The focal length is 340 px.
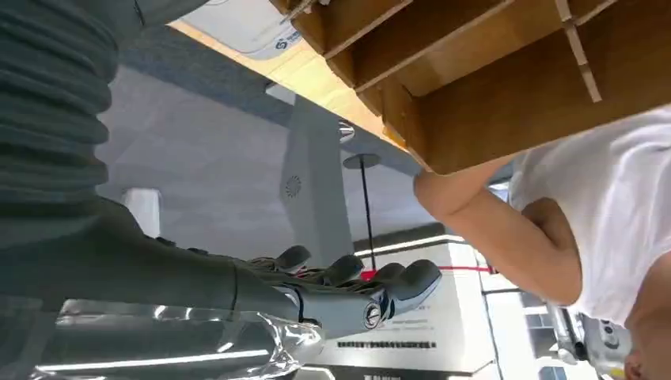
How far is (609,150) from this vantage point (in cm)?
61.2

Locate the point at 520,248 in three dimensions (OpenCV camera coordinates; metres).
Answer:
(0.306, 0.094, 0.565)

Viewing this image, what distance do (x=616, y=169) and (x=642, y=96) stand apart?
0.56m

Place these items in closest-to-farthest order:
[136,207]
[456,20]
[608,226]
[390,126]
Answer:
1. [456,20]
2. [390,126]
3. [608,226]
4. [136,207]

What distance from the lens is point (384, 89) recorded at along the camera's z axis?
0.685ft

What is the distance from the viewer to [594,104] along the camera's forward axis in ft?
0.57

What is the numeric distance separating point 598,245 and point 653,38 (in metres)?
0.55

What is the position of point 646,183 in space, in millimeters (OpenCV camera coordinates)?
(550, -16, 599)

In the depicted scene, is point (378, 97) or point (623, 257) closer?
point (378, 97)

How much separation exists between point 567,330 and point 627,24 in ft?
6.54

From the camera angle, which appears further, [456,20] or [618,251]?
[618,251]

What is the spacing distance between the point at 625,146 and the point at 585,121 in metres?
0.58

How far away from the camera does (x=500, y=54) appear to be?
209 millimetres

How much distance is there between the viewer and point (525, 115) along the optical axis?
196mm

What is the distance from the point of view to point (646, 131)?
599mm

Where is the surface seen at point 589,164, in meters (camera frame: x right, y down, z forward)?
(0.468, -0.052, 0.625)

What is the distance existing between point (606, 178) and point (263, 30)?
649 millimetres

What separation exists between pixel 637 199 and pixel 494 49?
23.46 inches

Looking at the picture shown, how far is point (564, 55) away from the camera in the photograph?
0.19m

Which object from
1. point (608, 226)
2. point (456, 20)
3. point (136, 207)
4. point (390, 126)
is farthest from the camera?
point (136, 207)

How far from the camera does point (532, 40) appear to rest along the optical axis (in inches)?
7.87

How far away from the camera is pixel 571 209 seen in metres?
0.62

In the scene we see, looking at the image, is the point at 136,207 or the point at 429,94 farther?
the point at 136,207
